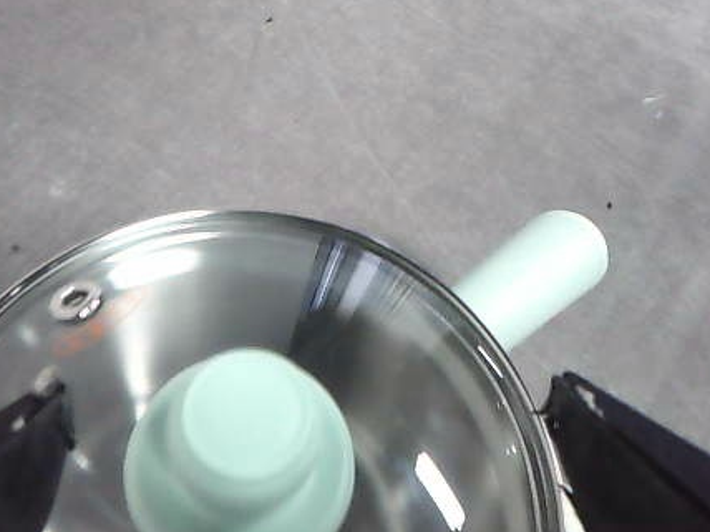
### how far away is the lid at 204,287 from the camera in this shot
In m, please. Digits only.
0.216

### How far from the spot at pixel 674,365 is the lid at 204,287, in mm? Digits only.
274

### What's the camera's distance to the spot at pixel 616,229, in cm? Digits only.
43.7

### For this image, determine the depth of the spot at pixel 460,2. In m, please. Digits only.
0.529

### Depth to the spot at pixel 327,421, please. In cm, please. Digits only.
17.0

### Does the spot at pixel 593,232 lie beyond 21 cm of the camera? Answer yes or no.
Yes.

